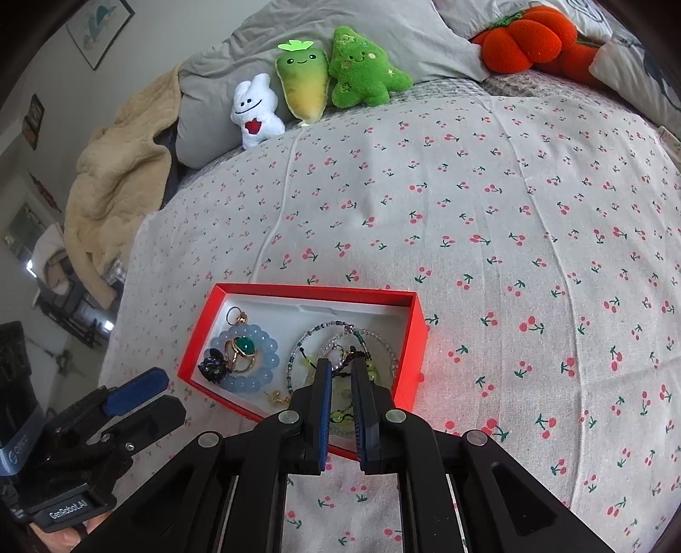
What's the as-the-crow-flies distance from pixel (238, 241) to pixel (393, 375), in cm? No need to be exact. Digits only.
28
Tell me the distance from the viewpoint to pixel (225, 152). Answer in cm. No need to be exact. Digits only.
63
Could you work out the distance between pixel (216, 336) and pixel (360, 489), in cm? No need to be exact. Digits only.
17
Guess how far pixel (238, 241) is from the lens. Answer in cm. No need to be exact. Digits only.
33
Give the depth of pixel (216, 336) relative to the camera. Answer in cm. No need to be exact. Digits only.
21
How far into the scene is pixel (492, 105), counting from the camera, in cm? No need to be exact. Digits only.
24
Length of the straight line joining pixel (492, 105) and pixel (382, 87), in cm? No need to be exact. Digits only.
23
